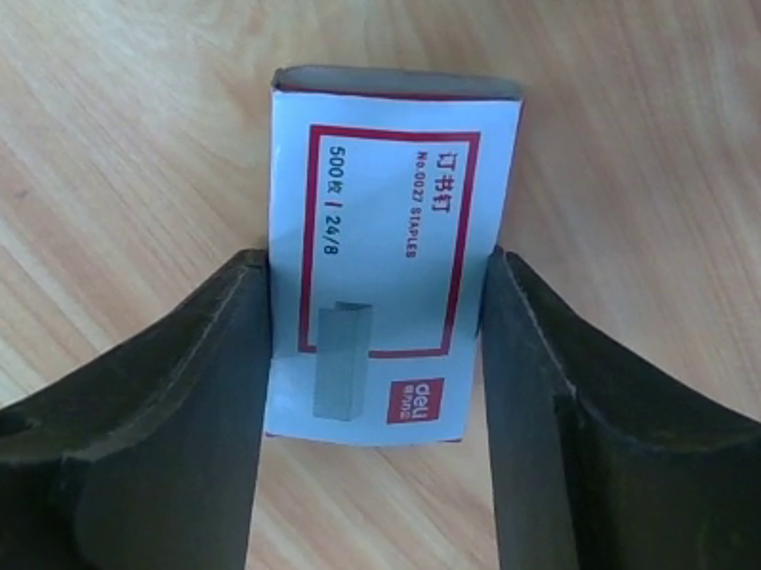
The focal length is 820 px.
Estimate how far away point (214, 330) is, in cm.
10.3
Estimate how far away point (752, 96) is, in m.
0.141
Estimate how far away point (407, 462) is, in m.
0.176
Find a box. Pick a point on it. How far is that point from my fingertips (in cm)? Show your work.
Where the fingertips would meet: pixel (338, 273), depth ≈ 14.9 cm
Box: pixel (393, 140), depth ≈ 12.7 cm
Forward = object depth - fingertip depth = 12.7 - 14.9 = -2.2 cm
Right of the fingertips ≈ 0.9 cm
Down from the fingertips ≈ -2.3 cm
Straight-line distance = sqrt(forward^2 + right^2 + down^2) = sqrt((-2.2)^2 + 0.9^2 + (-2.3)^2) = 3.3 cm
